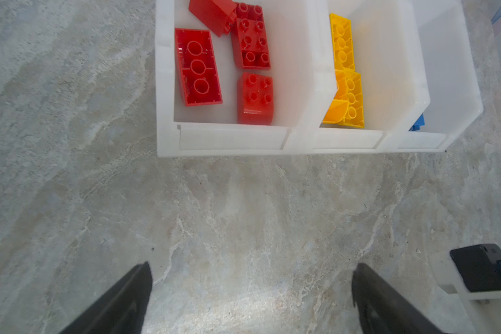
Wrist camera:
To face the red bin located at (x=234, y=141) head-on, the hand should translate 1.2 centimetres to the left and 1.2 centimetres up.
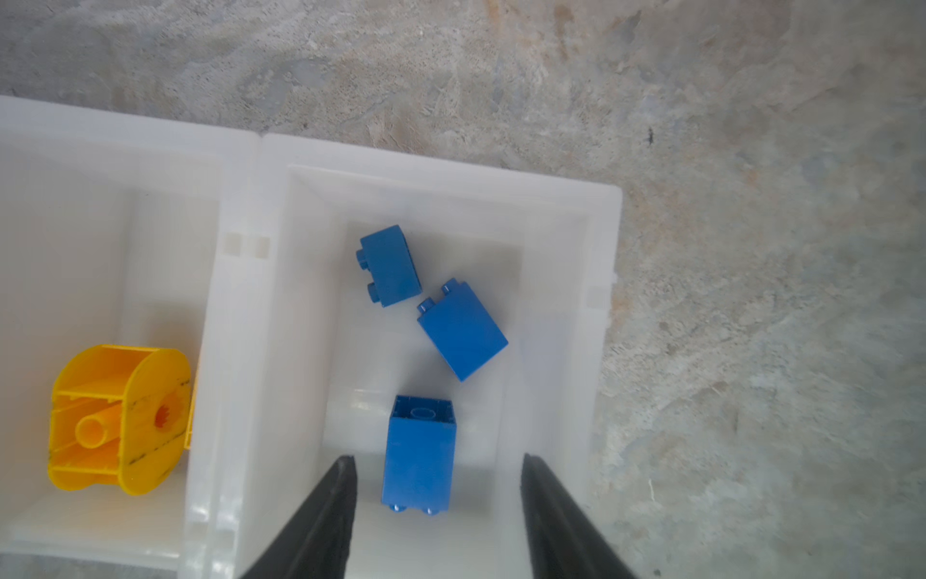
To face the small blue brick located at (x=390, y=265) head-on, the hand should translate 2.1 centimetres to the left and 2.9 centimetres up.
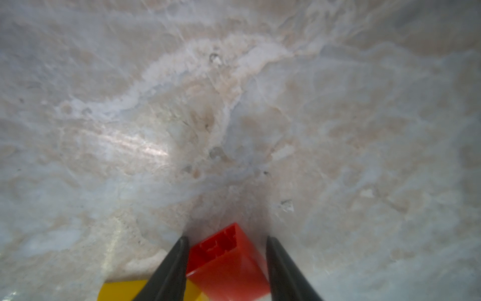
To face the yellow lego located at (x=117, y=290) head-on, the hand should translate 6.4 centimetres to the left and 2.5 centimetres down.
